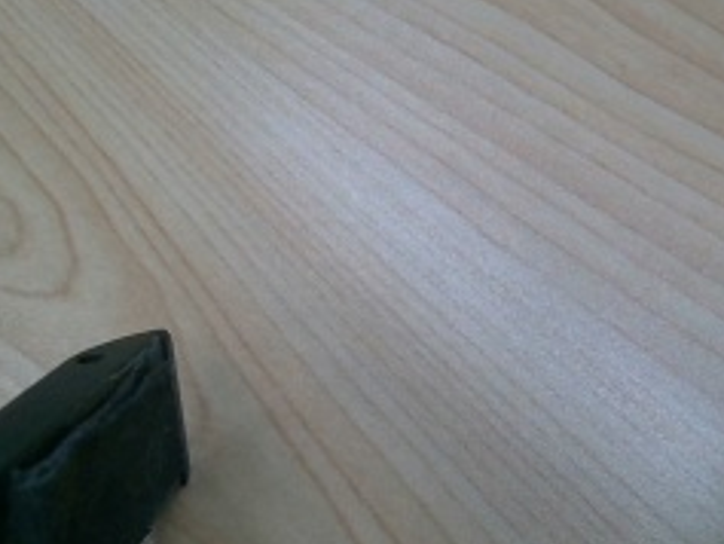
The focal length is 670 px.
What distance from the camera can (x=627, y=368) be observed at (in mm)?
97

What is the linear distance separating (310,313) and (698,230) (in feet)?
0.218

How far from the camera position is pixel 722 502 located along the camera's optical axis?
0.085m

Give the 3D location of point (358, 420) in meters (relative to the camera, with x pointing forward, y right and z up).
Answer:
(0.098, 0.000, -0.022)

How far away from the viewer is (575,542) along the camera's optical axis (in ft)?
0.280

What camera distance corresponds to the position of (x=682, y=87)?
0.123 meters

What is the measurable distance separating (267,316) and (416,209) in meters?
0.031

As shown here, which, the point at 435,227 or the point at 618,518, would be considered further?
the point at 435,227

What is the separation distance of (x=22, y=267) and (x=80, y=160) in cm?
2.3

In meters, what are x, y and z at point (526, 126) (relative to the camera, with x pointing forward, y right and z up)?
(0.122, 0.031, 0.027)

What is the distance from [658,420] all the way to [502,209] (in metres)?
0.043

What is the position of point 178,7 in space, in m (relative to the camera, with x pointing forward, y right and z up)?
(0.148, -0.038, 0.055)

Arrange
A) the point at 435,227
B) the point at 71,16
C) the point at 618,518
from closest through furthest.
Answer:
the point at 618,518 < the point at 435,227 < the point at 71,16

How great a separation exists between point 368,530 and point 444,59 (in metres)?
0.090

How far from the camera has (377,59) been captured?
0.134 meters

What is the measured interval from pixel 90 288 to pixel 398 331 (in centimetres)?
5.1

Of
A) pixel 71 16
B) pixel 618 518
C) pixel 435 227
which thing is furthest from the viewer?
pixel 71 16

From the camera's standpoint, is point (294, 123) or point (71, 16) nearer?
point (294, 123)

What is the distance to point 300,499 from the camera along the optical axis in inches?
3.66

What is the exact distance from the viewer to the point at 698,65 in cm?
12.6

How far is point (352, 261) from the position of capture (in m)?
0.112

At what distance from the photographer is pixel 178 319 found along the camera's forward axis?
0.110 metres

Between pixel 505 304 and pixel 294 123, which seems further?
pixel 294 123
